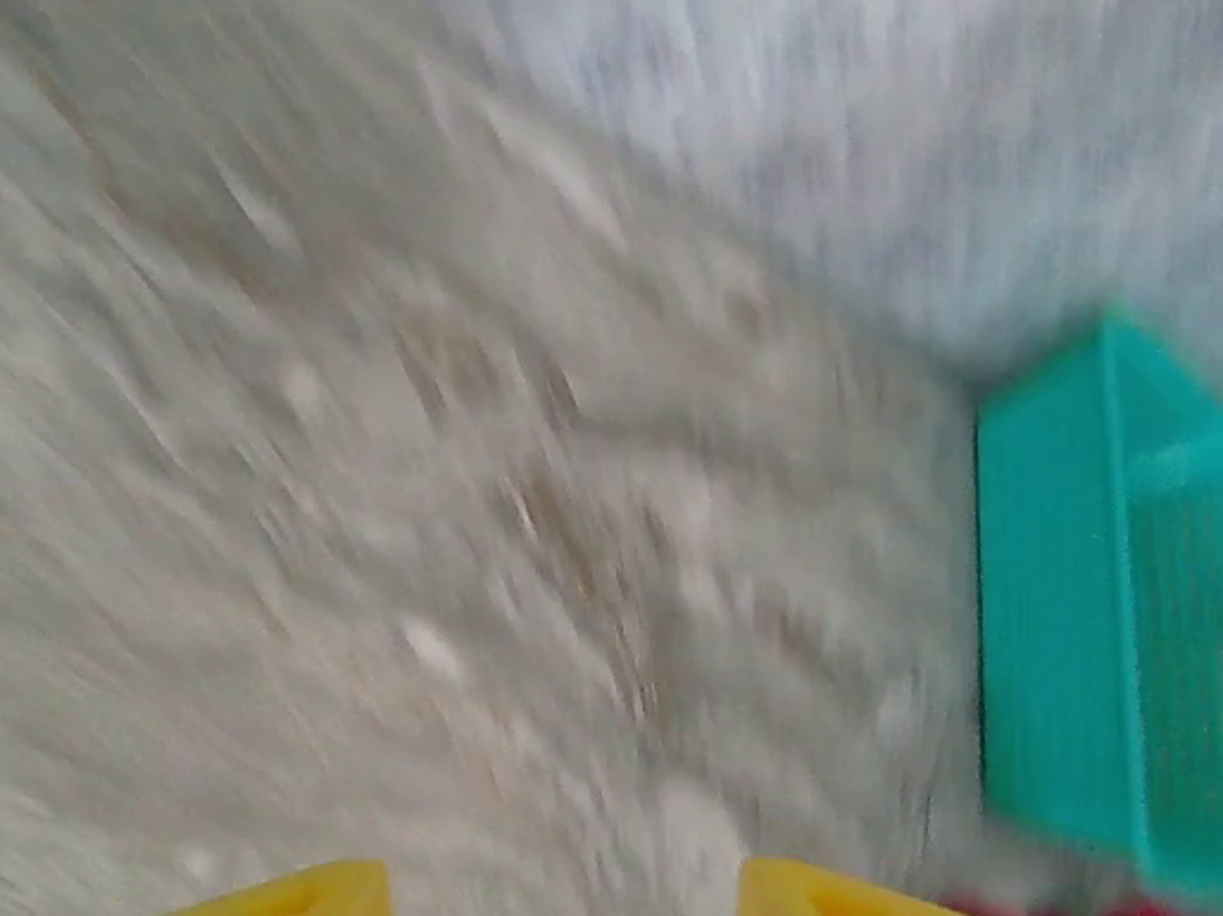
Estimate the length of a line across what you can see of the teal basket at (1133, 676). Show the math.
True span: about 32.0 cm
Edge pixels: (1092, 341), (1150, 882)
Apparent span = sqrt((1150 - 1092)^2 + (882 - 341)^2) = 544 px
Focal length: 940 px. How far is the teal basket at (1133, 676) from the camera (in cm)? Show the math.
Depth = focal length * true span / apparent span = 940 * 32.0 / 544 = 55.3 cm
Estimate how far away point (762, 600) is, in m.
0.49
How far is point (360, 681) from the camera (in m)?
0.34
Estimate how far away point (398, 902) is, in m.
0.34
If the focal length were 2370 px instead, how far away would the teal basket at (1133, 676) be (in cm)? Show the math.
Depth = focal length * true span / apparent span = 2370 * 32.0 / 544 = 139.4 cm
